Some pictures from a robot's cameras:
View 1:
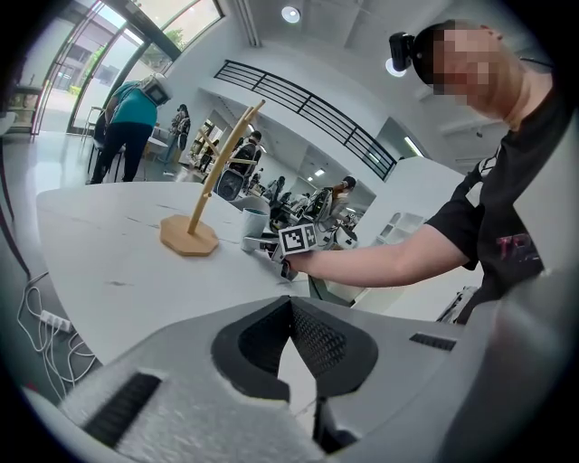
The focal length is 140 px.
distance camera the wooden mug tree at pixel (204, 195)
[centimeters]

27.5 centimetres

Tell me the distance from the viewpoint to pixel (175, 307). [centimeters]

16.2 centimetres

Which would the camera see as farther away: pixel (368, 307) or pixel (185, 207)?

Pixel (368, 307)

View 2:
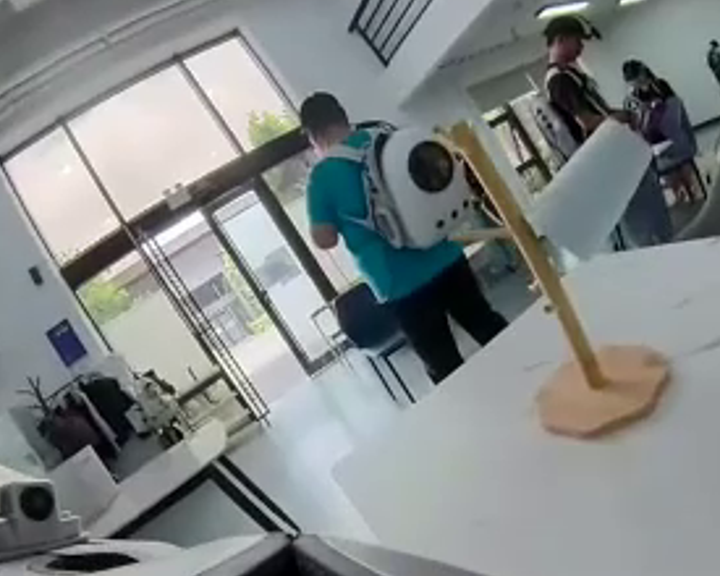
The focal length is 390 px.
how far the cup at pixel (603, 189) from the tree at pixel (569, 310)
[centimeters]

13.6 centimetres

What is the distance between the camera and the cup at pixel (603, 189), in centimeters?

34.4 centimetres

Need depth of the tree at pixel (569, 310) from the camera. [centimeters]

41.9 centimetres

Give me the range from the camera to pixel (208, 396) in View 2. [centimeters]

400.0 centimetres

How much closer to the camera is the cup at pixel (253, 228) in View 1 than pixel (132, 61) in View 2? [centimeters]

370.6 centimetres

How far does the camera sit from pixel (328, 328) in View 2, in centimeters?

451.8 centimetres

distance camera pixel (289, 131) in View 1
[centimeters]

320.6 centimetres

